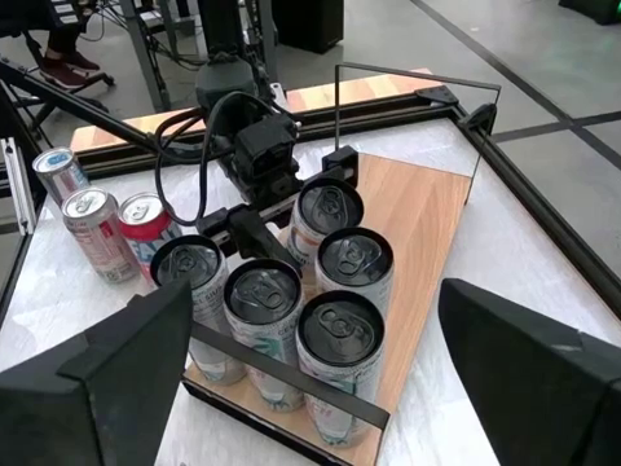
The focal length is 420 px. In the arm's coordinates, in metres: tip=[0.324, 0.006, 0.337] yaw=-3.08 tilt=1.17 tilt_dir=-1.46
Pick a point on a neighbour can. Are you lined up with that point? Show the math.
Neighbour can: pixel (355, 256)
Spot straight below the gripper: below the picture
Gap right in the picture ≈ 0.026 m
Gap up in the picture ≈ 0.140 m
Picture right, in the arm's axes = (cos(yaw), sin(yaw)) = (cos(-3.08), sin(-3.08)) = (-0.998, -0.062)
Picture up, in the arm's axes = (-sin(yaw), cos(yaw)) = (0.062, -0.998)
Move = gap right × picture right + gap up × picture up = 0.026 × (-0.998, -0.062) + 0.140 × (0.062, -0.998) = (-0.017, -0.141) m
New position = tip + move = (0.324, 0.006) + (-0.017, -0.141) = (0.307, -0.135) m
Length of the move = √((-0.017)² + (-0.141)²) = 0.142 m
Lined up (within 0.02 m)? 0.142 ≥ 0.02, so no
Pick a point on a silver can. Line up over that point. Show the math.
Silver can: pixel (91, 206)
Spot straight below the gripper: below the picture
Gap right in the picture ≈ -0.256 m
Gap up in the picture ≈ 0.301 m
Picture right, in the arm's axes = (cos(yaw), sin(yaw)) = (cos(-3.08), sin(-3.08)) = (-0.998, -0.062)
Picture up, in the arm's axes = (-sin(yaw), cos(yaw)) = (0.062, -0.998)
Move = gap right × picture right + gap up × picture up = -0.256 × (-0.998, -0.062) + 0.301 × (0.062, -0.998) = (0.274, -0.285) m
New position = tip + move = (0.324, 0.006) + (0.274, -0.285) = (0.598, -0.279) m
Length of the move = √(0.274² + (-0.285)²) = 0.395 m
Lined up before moving (within 0.02 m)? 0.395 ≥ 0.02, so no
